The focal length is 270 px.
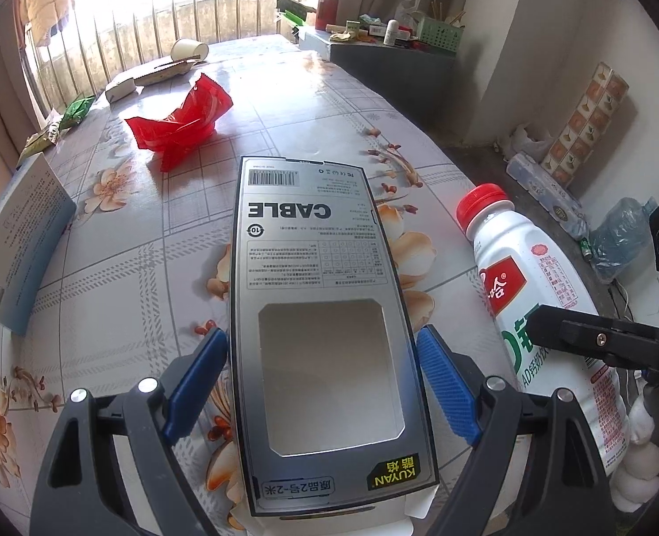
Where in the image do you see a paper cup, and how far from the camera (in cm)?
(189, 50), 42.8 cm

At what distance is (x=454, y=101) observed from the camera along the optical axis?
3.404 ft

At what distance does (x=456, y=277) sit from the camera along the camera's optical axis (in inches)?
6.37

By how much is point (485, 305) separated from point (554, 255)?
0.183ft

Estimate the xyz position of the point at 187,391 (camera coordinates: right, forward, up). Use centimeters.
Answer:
(-4.6, 7.3, -4.0)

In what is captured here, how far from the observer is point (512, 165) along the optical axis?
101.3 cm

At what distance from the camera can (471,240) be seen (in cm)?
16.4

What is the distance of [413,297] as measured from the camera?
15.3 centimetres

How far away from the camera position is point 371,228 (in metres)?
0.147

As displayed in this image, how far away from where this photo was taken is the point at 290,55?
1.192 ft

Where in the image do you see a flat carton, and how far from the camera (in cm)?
(162, 72), 28.3 cm

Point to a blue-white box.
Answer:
[16,238]

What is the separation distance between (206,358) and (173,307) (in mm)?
67

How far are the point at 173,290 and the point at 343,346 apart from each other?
0.106 metres

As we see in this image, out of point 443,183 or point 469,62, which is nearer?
point 443,183

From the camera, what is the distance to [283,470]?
0.252 ft

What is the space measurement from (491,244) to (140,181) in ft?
0.885

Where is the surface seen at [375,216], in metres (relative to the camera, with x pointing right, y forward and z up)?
(0.026, 0.152, 0.029)

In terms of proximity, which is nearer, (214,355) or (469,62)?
(214,355)

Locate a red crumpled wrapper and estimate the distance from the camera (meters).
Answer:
(180, 119), 0.188 meters

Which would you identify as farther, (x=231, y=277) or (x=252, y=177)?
(x=252, y=177)

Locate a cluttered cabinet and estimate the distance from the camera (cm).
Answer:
(388, 48), 69.3 cm
